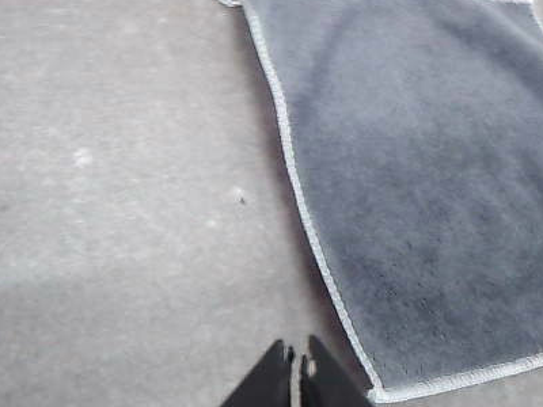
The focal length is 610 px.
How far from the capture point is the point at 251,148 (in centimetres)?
33.3

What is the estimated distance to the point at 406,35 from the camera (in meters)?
0.399

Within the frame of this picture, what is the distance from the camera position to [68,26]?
33.4 cm

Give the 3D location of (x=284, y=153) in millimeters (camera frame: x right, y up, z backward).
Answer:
(7, 27, -336)

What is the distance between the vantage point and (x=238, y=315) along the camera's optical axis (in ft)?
0.957

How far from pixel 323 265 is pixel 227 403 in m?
0.215

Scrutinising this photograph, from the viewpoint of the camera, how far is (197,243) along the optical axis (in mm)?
302

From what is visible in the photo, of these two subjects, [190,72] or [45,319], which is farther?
[190,72]

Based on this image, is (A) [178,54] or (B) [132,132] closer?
(B) [132,132]

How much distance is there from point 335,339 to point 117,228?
0.118 meters

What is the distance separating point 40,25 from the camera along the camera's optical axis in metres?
0.329

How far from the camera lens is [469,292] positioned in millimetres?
328

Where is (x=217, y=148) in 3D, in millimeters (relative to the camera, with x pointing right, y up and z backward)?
(-28, 29, -327)

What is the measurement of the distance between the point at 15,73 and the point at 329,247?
17.9cm

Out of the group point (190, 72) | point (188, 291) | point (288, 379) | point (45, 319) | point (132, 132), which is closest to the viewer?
point (288, 379)

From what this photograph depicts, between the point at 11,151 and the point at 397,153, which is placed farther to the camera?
the point at 397,153

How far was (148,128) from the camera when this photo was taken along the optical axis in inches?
12.66

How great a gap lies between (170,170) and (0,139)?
0.079 meters

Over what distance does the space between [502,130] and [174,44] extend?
0.684 ft

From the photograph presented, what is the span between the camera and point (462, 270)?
1.091 ft

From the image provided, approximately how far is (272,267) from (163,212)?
60mm

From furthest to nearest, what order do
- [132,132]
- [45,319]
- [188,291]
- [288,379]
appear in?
[132,132], [188,291], [45,319], [288,379]

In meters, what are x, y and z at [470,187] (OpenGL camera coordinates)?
(0.117, 0.009, -0.359)
